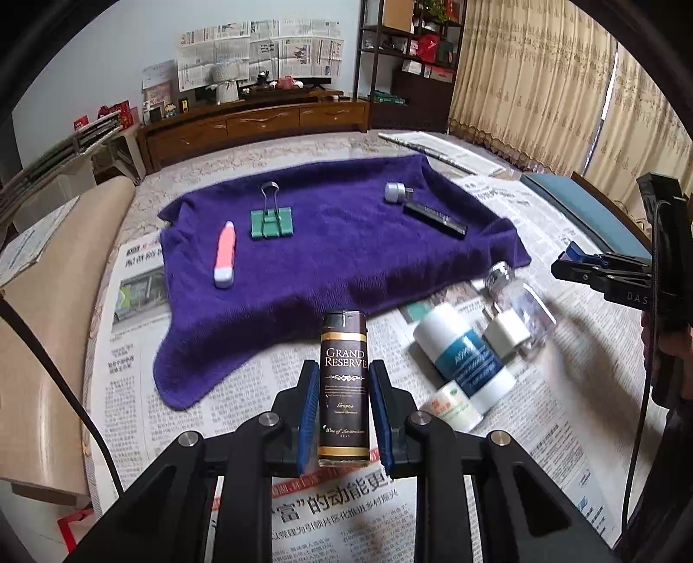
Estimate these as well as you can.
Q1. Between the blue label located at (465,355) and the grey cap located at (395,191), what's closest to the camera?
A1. the blue label

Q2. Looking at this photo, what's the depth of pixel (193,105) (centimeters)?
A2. 133.3 cm

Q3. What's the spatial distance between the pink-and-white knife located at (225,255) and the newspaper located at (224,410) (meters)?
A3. 0.136 m

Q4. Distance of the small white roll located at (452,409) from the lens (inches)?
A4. 5.3 in

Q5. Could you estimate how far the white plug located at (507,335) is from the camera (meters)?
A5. 0.171 m

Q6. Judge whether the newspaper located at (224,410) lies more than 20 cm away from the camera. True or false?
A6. false

